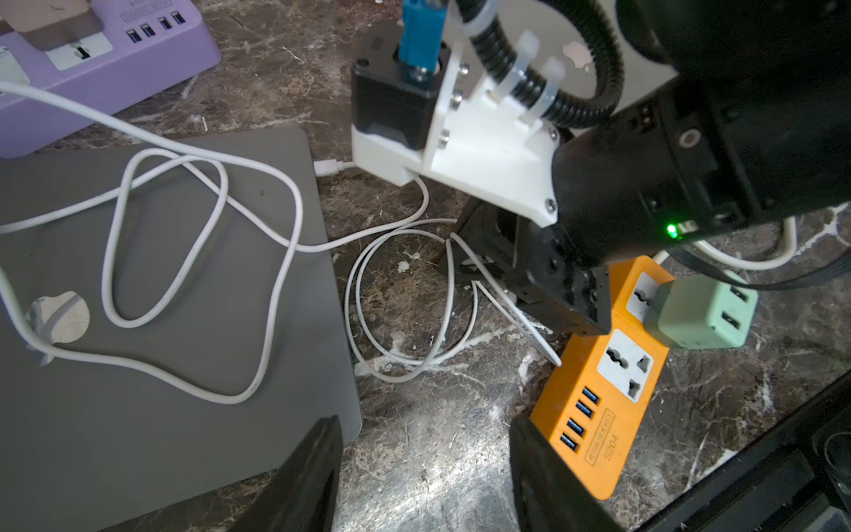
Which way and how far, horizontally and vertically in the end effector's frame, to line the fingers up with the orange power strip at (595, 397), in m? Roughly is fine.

0.11m to the right, then 0.07m down

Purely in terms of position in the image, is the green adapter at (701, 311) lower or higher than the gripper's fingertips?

Higher

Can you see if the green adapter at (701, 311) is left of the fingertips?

No

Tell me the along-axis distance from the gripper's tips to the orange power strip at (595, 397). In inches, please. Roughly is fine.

3in

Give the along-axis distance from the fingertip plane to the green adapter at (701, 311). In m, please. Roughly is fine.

0.08m

